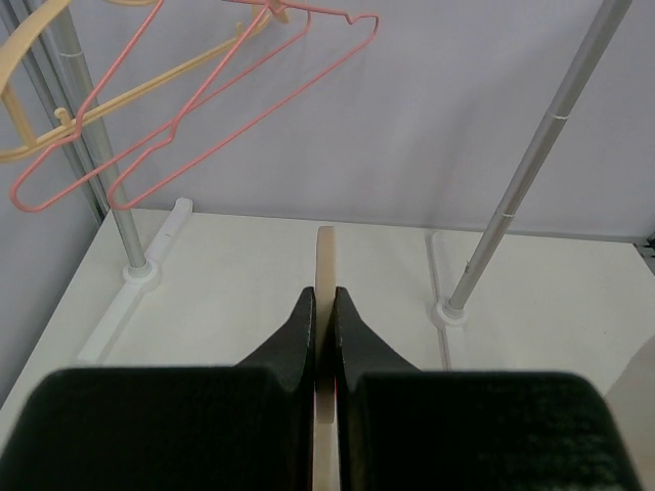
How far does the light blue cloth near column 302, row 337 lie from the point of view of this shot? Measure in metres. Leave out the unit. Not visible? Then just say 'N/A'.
N/A
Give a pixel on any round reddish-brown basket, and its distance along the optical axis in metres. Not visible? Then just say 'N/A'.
N/A
Estimate the distance between the camera and the spot at column 169, row 393. Measure in metres. Leave out the unit.
0.03
Point to an upright pole, then give the depth in metres. Not visible? Then just say 'N/A'.
column 524, row 174, 0.45 m
